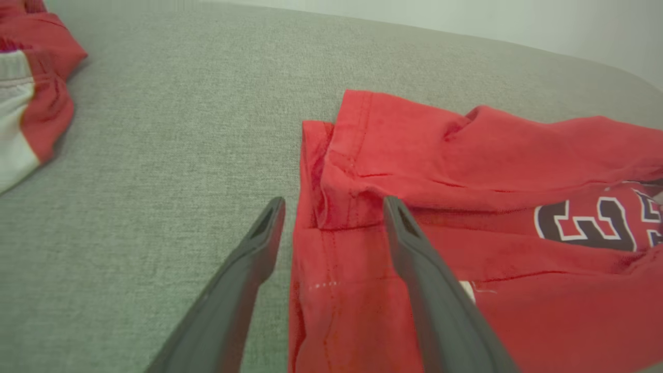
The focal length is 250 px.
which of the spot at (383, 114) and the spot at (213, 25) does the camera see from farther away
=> the spot at (213, 25)
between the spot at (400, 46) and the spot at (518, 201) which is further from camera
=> the spot at (400, 46)
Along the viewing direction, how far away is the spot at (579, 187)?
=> ~155 mm
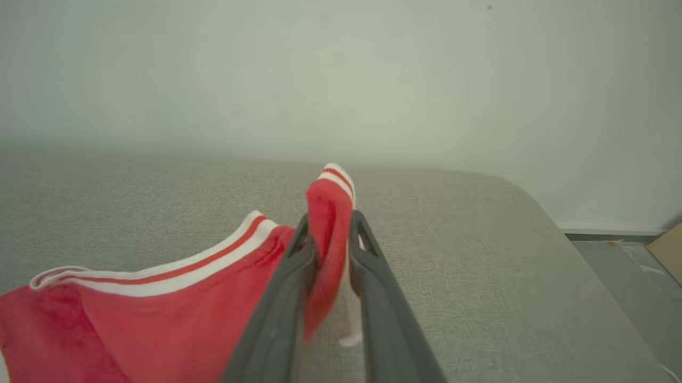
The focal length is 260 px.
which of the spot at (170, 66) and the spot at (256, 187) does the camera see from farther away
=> the spot at (170, 66)
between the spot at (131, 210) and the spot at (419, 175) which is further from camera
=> the spot at (419, 175)
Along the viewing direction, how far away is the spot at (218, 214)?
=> ~276 mm
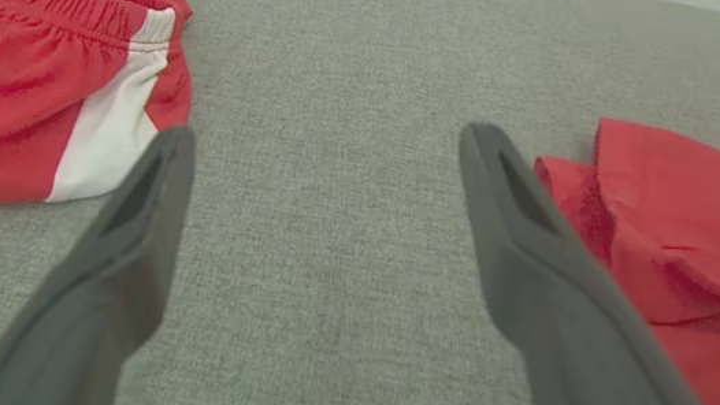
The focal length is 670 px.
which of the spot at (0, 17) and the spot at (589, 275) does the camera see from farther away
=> the spot at (0, 17)
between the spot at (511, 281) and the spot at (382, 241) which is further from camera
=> the spot at (382, 241)
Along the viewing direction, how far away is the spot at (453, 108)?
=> ~284 mm
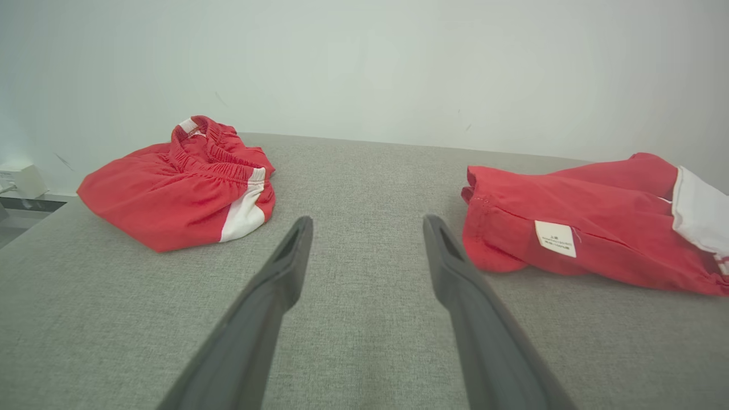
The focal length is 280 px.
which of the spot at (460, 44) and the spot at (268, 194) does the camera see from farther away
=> the spot at (460, 44)
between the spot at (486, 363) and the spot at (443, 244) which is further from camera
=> the spot at (443, 244)
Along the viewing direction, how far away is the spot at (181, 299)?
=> ~197 mm
